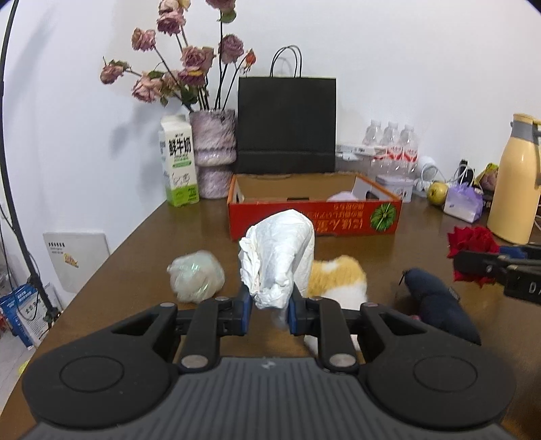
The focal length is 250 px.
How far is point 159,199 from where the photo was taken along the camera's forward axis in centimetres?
79.7

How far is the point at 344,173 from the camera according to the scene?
2.128ft

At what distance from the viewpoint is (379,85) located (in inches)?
25.63

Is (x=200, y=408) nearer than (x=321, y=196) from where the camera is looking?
Yes

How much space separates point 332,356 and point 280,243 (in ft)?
0.26

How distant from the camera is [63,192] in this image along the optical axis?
0.77 m

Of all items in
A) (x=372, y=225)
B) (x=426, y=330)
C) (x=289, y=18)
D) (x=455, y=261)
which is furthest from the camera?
(x=289, y=18)

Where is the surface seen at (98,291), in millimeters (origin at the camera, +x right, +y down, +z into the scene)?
(-250, 96, 299)

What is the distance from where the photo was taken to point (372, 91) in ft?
2.16

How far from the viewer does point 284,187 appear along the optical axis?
0.64 metres

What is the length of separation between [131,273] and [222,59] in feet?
1.60

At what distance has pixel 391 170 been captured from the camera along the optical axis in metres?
0.71

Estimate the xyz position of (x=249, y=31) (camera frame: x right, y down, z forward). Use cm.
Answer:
(-6.0, -57.9, 58.7)

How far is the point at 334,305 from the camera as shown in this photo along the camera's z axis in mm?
96

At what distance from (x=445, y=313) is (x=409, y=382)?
0.681ft

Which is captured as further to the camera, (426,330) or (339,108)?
(339,108)

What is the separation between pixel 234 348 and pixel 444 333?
0.21m

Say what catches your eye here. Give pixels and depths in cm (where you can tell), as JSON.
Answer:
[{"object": "open red cardboard box", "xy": [314, 216]}, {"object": "pale mesh ball", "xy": [196, 279]}, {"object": "yellow thermos", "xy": [514, 182]}, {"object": "rose", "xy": [472, 238], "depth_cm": 16.4}, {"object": "crumpled white tissue wad", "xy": [277, 257], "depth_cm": 12.5}, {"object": "plush sheep", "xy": [338, 278], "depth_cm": 25.0}]
